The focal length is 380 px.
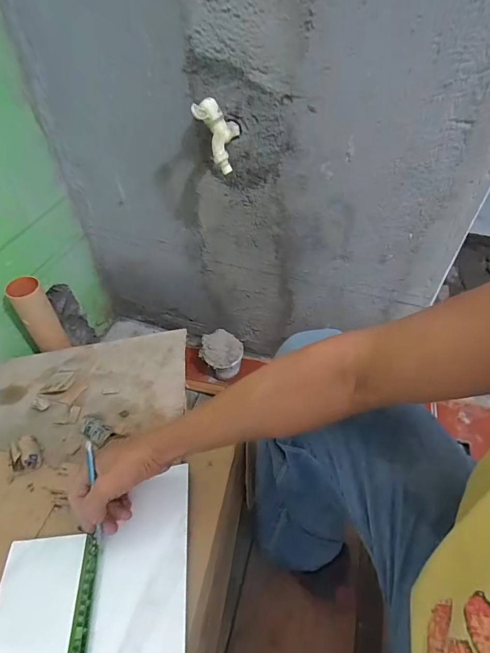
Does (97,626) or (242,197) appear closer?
(97,626)

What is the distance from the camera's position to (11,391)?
661 mm

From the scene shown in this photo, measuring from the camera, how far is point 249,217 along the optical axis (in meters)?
0.703

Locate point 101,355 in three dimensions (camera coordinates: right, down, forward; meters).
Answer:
(-0.267, 0.053, 0.710)

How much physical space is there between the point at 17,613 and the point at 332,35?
77.9cm

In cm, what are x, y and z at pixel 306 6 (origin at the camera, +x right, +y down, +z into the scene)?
(7.4, -38.7, 46.3)

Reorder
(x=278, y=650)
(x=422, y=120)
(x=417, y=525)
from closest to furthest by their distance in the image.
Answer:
(x=417, y=525) < (x=422, y=120) < (x=278, y=650)

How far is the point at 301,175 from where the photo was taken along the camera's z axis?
2.010ft

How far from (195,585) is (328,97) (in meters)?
0.655

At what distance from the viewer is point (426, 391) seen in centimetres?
30.1

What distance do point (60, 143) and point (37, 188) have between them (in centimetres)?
10.8

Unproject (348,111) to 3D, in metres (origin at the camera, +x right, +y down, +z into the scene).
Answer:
(0.144, -0.300, 0.533)

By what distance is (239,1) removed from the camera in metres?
0.483

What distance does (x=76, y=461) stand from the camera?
0.552 metres

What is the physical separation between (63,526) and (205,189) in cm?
57.0

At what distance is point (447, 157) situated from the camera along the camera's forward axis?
0.529 metres

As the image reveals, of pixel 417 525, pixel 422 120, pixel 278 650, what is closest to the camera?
pixel 417 525

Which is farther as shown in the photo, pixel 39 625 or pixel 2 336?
pixel 2 336

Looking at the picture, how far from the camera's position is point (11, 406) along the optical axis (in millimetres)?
639

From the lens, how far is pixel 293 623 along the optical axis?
62.6 cm

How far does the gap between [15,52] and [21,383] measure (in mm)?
544

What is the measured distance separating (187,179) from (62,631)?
0.673 m

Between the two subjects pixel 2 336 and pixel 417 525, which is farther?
pixel 2 336
